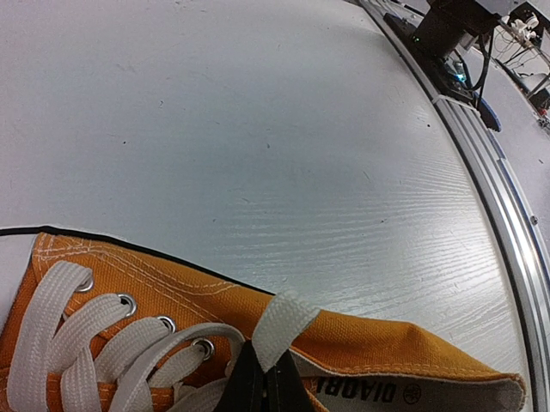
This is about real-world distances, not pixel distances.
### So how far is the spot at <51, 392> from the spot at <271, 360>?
3.0 inches

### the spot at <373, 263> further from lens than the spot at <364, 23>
no

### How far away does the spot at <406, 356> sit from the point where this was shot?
It's 3.9 inches away.

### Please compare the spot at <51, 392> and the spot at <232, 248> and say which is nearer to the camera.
The spot at <51, 392> sits closer.

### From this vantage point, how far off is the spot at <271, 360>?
It's roughly 3.0 inches from the lens.

